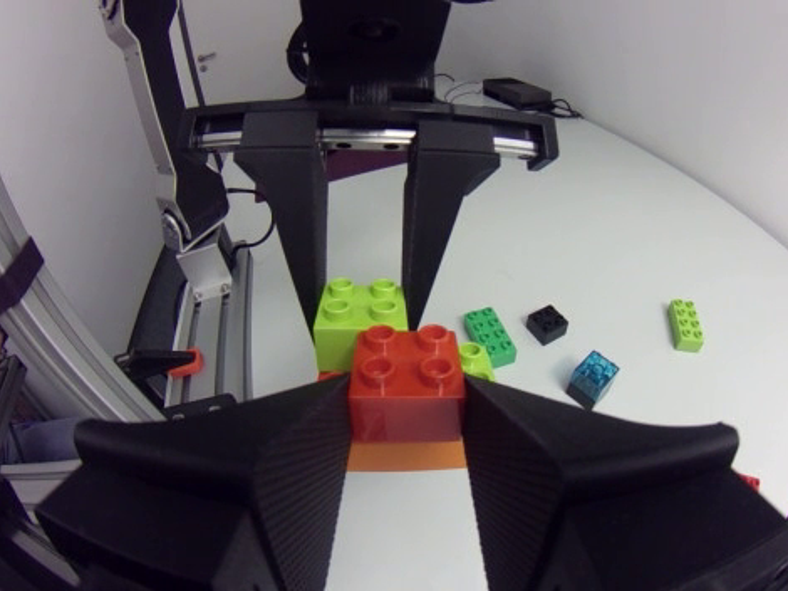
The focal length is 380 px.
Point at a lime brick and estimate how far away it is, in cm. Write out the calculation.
Position in the image: (357, 308)
Endpoints: (314, 324), (406, 324)
Apparent size = 406 − 314 = 92 px
Actual size ≈ 3.1 cm
Depth = focal length × actual size / apparent size = 380 × 3.1 / 92 = 12.8 cm
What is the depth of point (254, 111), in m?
0.127
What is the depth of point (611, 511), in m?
0.033
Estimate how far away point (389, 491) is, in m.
0.273
